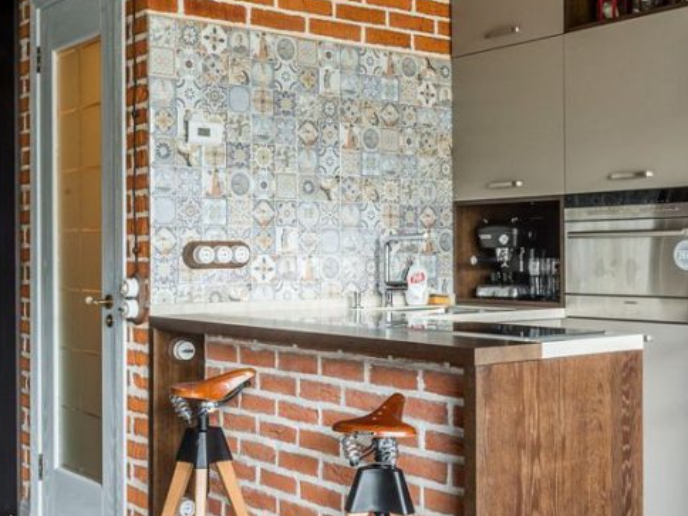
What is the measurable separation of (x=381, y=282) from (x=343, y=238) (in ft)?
0.87

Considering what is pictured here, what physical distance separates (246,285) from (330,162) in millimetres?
611

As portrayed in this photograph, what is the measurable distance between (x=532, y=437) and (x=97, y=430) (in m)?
2.10

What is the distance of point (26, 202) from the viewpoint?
4.50 m

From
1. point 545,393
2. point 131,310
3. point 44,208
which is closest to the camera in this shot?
point 545,393

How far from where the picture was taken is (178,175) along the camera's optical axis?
365cm

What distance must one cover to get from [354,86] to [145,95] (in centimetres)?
89

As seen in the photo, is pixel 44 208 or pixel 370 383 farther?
pixel 44 208

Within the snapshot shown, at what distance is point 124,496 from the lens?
376 cm

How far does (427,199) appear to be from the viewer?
4.40m

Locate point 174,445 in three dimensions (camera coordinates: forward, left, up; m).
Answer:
(3.68, 0.60, -0.66)

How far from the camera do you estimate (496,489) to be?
2.39 m

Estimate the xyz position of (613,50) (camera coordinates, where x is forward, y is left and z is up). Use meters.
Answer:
(3.83, -1.00, 0.77)

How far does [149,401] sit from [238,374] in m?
0.67

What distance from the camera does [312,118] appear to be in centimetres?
400

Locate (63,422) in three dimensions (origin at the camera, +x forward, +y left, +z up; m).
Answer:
(4.27, 1.14, -0.67)

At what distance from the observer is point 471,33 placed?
4.41 meters

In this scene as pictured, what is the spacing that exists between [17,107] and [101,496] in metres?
1.71

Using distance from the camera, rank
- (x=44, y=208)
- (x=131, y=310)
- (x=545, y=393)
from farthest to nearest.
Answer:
(x=44, y=208)
(x=131, y=310)
(x=545, y=393)

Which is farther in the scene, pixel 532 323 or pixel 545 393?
pixel 532 323

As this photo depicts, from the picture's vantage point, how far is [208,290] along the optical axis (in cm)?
372

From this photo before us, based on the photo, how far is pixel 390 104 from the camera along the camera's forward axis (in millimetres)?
4266

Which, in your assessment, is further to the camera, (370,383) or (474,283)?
(474,283)
